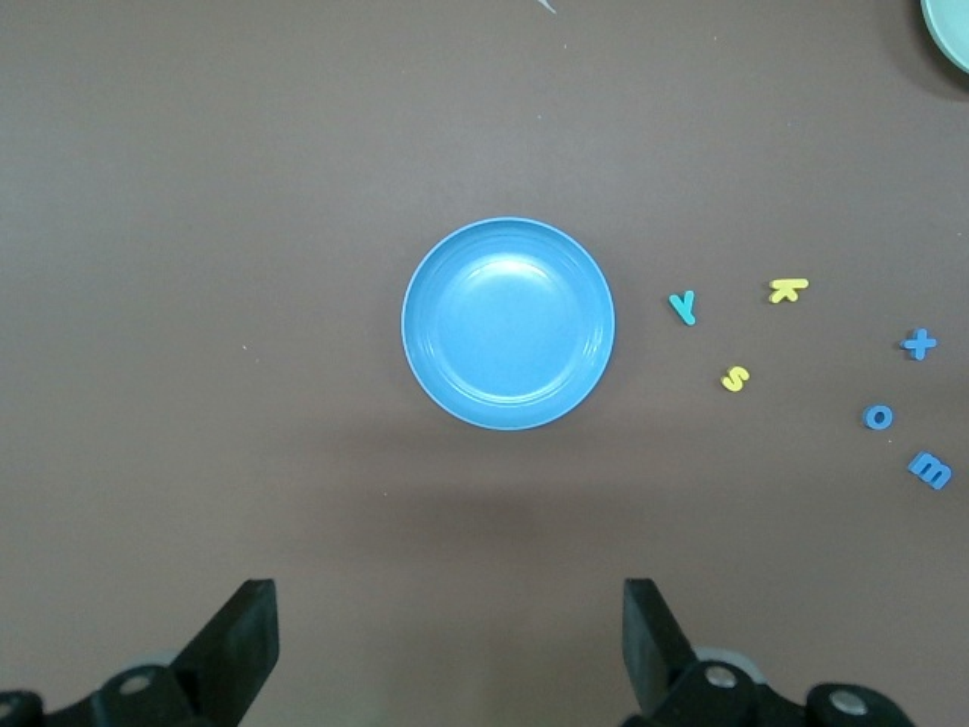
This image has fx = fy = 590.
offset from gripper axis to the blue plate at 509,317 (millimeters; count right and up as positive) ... +29, +77
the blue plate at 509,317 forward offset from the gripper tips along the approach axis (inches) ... 16.0
